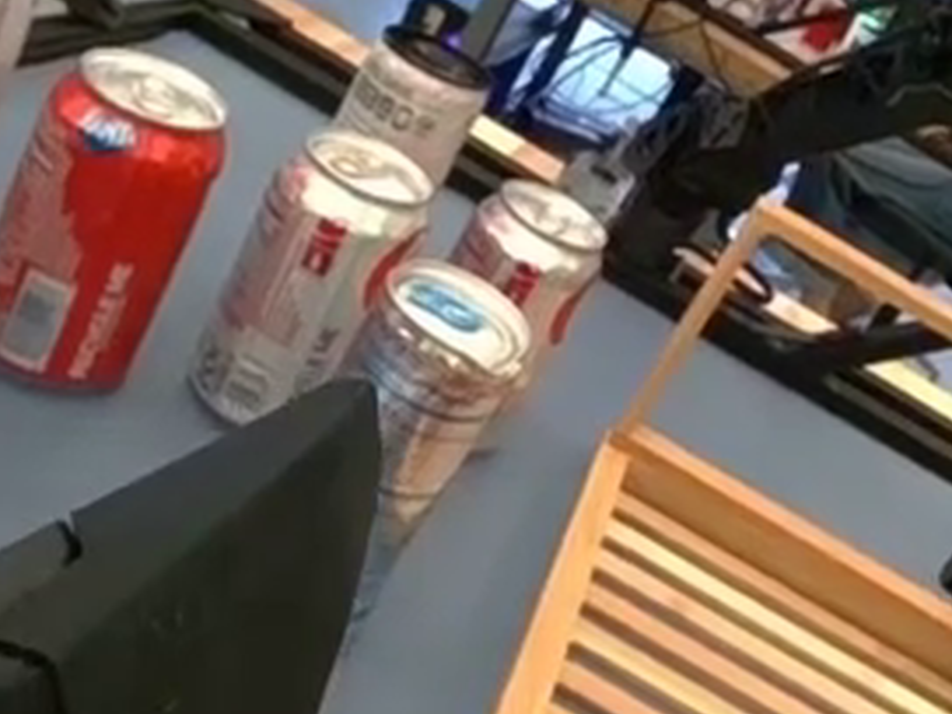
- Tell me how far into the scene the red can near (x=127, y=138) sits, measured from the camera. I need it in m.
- The camera is 0.384 m from the red can near (x=127, y=138).
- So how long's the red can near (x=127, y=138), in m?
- It's 0.126 m long.
